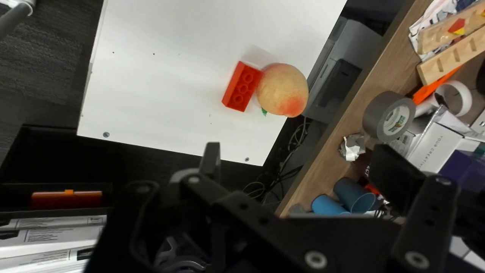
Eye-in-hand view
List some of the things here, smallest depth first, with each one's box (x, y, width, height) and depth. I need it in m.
- peach: [255, 63, 54, 54]; 0.365 m
- red toy brick: [222, 61, 40, 51]; 0.389 m
- wooden block with slots: [418, 0, 67, 54]; 0.614 m
- white cardboard box: [0, 226, 103, 33]; 0.620 m
- wooden block with slots: [417, 27, 68, 58]; 0.651 m
- grey duct tape roll: [363, 91, 53, 52]; 0.653 m
- white cardboard box: [0, 246, 94, 27]; 0.654 m
- white cardboard box: [407, 123, 73, 50]; 0.661 m
- white cardboard box: [0, 215, 107, 16]; 0.666 m
- crumpled paper ball: [339, 133, 26, 29]; 0.667 m
- purple box: [439, 150, 46, 42]; 0.668 m
- white tape roll: [415, 80, 57, 37]; 0.698 m
- blue cup: [333, 177, 43, 36]; 0.712 m
- blue cup: [311, 195, 39, 20]; 0.752 m
- orange box: [31, 190, 71, 19]; 0.811 m
- grey printer: [302, 17, 80, 107]; 1.106 m

